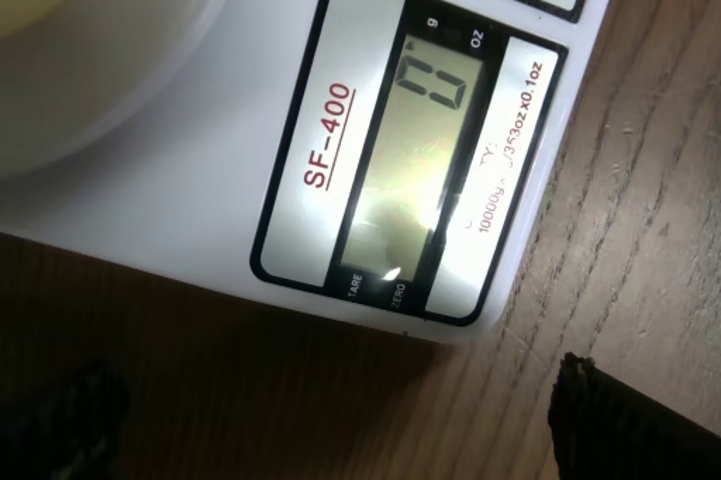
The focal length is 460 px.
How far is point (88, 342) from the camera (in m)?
0.125
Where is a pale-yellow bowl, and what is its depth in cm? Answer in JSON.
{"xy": [10, 0], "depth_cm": 7.8}
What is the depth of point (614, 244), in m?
0.125
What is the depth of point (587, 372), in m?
0.089
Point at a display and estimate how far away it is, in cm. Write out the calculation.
Position in the image: (435, 78)
Edge pixels: (379, 274), (445, 48)
Apparent size = sqrt((445 - 379)^2 + (274 - 48)^2) = 235 px
True size ≈ 5.2 cm
Distance from the camera = focal length * true size / apparent size = 460 * 5.2 / 235 = 10.2 cm
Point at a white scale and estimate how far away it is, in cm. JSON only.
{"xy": [317, 183], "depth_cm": 9.9}
